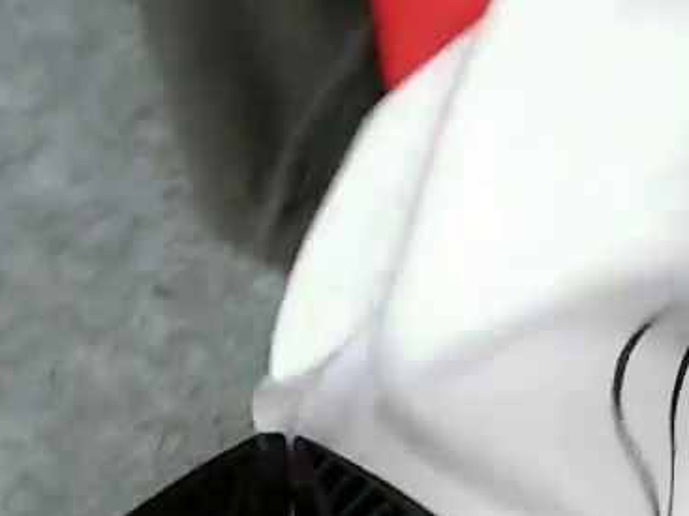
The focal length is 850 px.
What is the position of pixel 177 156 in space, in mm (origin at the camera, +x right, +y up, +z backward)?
(-33, 20, -169)

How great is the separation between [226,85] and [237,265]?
39mm

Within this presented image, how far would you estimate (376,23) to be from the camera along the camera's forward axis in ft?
0.491

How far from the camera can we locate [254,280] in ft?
0.585

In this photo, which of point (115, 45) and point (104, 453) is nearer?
point (115, 45)

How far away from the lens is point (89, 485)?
195 mm

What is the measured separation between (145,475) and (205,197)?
6.9 centimetres

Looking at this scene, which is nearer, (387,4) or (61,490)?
(387,4)

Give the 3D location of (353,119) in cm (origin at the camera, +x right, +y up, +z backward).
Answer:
(0.2, 2.6, -16.1)

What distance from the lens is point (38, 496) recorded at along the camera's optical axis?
0.195 meters

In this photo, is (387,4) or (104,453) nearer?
(387,4)

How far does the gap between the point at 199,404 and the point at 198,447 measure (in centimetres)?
1.2

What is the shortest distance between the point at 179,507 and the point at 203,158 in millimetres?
77

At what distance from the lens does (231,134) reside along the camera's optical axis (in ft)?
0.530

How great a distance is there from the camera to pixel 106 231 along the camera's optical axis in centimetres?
17.4

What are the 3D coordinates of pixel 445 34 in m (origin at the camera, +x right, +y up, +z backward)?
(0.017, 0.036, -0.144)

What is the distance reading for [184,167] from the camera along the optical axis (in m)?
0.170

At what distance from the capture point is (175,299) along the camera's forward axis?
0.180m

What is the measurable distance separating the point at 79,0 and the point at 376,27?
0.177 feet

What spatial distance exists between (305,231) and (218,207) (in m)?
0.018

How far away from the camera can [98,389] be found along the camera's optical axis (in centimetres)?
18.6
